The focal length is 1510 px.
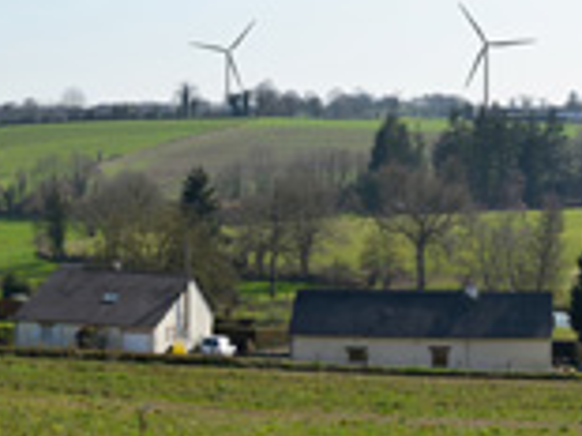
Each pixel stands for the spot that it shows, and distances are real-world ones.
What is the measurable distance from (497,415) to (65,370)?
18.5 meters

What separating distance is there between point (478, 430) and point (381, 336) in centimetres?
3735

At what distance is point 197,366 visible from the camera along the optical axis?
60.2 m

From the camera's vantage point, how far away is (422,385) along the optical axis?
179 feet

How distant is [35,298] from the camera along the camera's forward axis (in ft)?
248

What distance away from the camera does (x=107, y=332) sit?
72090 millimetres

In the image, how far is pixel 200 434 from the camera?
31.2 meters

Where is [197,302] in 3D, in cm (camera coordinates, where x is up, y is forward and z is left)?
(-423, 7624, 479)

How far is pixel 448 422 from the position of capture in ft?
127

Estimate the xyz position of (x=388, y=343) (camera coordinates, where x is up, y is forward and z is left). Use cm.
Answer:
(-583, 7271, -434)

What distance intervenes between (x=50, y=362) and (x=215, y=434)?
27566mm

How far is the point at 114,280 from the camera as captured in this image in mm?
76122

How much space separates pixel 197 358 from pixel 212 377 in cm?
1166

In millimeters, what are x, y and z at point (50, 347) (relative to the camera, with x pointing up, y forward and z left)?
(-5931, 68400, 10950)

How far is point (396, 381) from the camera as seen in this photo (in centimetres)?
5596

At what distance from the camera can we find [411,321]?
73.8 m
